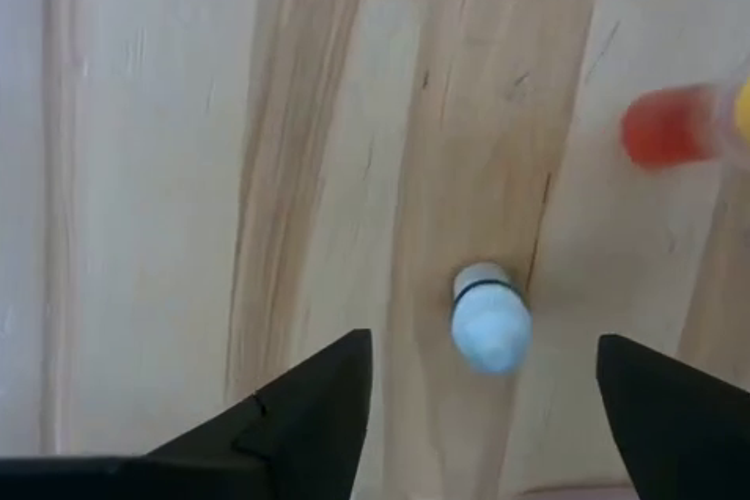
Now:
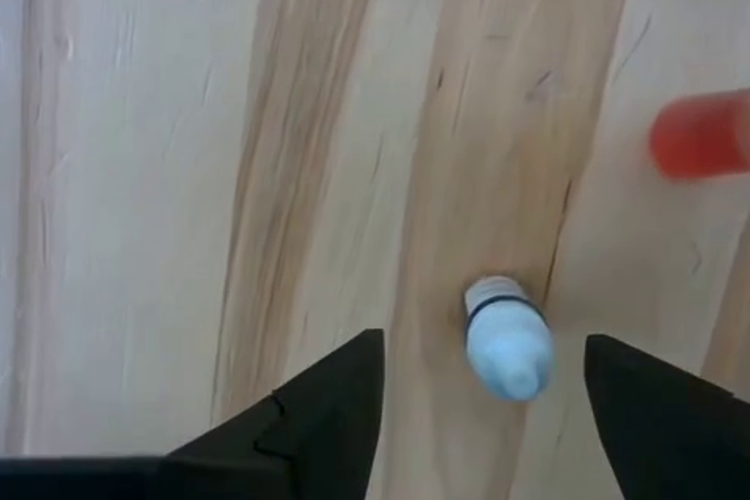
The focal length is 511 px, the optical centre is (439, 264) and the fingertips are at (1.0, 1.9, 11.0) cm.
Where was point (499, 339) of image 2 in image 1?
[479, 319]
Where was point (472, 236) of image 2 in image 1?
[459, 226]
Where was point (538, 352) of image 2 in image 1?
[513, 330]
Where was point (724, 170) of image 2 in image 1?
[685, 160]
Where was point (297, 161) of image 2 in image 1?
[296, 163]
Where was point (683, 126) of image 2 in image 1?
[650, 120]
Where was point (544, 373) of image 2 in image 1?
[520, 348]
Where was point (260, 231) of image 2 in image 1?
[263, 229]
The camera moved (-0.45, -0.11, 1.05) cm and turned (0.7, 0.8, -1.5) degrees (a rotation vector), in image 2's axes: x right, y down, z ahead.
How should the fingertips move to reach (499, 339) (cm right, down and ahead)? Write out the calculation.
In image 1: (479, 319)
Lens distortion: small
Without the rotation = (479, 319) rotated by (-0.7, -0.8, 1.5) degrees = (470, 326)
Parallax in x = 470 - 499 = -29 px
Pixels from centre = 470 - 439 = 31 px
Depth = (focal length * move right - pixels from centre * move ahead) / parallax = (511 * (-0.45) - 31 * 1.05) / (-29) = (-229.95 - 32.55) / (-29) = -262.5 / (-29) = 9.1 cm
Right of the camera = (x - centre x) * depth / focal length = (499 - 439) * 9.1 / 511 = 1.1 cm
Down from the camera = (y - centre y) * depth / focal length = (339 - 264) * 9.1 / 511 = 1.3 cm
Offset = (right, down, depth) - fingertips = (1.1, 1.3, 9.1) - (1.0, 1.9, 11.0) = (0.1, -0.6, -1.9) cm
Would the fingertips close on that exact spot? maybe
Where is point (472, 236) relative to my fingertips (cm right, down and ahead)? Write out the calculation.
In image 1: (459, 226)
Lens distortion: small
Without the rotation = (459, 226) rotated by (-0.7, -0.8, 1.5) degrees = (453, 233)
Parallax in x = 453 - 472 = -19 px
Pixels from centre = 453 - 439 = 14 px
Depth = (focal length * move right - pixels from centre * move ahead) / parallax = (511 * (-0.45) - 14 * 1.05) / (-19) = (-229.95 - 14.7) / (-19) = -244.65 / (-19) = 12.9 cm
Right of the camera = (x - centre x) * depth / focal length = (472 - 439) * 12.9 / 511 = 0.8 cm
Down from the camera = (y - centre y) * depth / focal length = (236 - 264) * 12.9 / 511 = -0.7 cm
Offset = (right, down, depth) - fingertips = (0.8, -0.7, 12.9) - (1.0, 1.9, 11.0) = (-0.2, -2.6, 1.9) cm
Would the fingertips close on that exact spot? no
